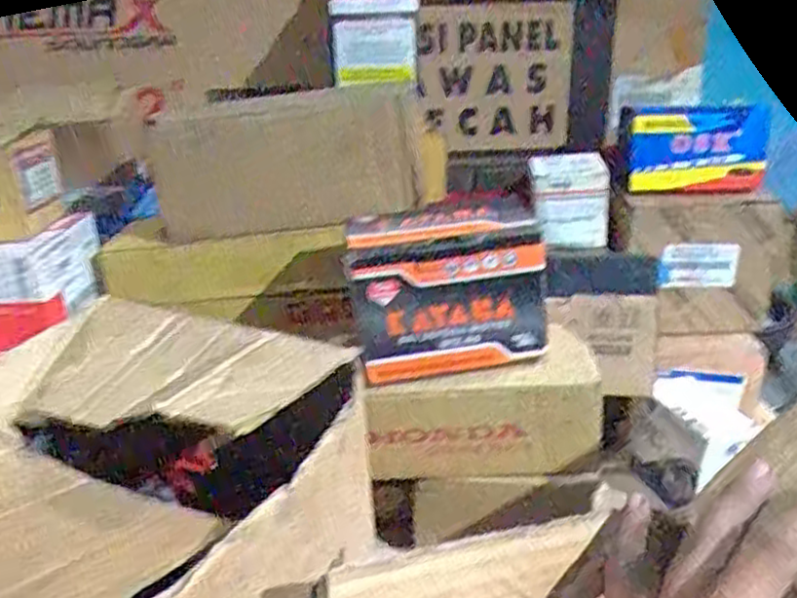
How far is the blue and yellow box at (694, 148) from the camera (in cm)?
62.0
